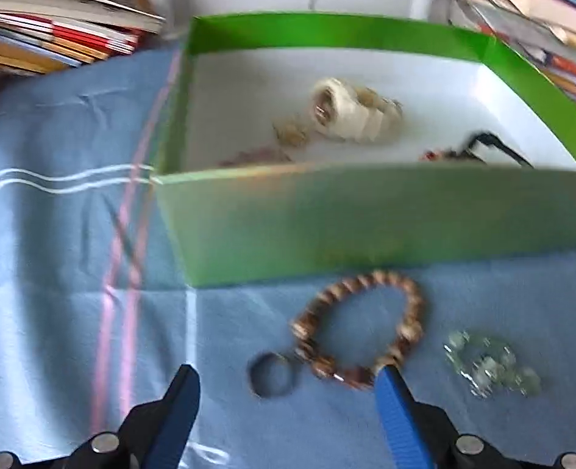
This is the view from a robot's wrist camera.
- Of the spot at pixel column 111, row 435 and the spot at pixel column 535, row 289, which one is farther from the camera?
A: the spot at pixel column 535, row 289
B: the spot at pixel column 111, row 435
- A
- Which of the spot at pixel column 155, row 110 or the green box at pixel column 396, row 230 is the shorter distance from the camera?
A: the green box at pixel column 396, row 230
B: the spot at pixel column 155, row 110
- A
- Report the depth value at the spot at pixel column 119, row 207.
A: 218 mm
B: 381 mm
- A
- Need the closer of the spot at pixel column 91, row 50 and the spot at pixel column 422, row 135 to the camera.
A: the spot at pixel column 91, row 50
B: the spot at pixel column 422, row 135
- B
